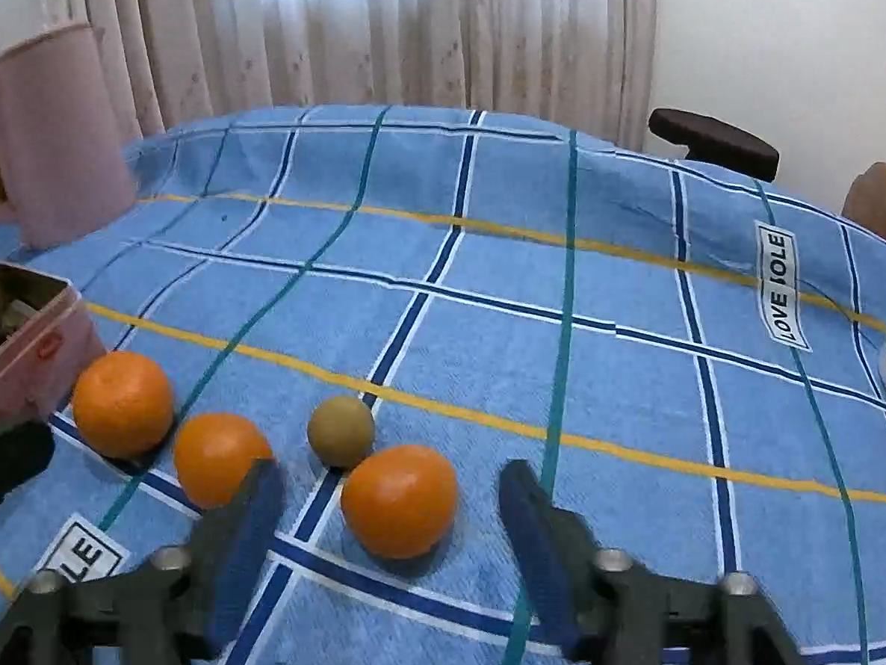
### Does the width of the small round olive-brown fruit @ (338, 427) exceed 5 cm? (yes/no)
No.

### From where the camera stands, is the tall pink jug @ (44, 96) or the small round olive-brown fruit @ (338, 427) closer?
The small round olive-brown fruit.

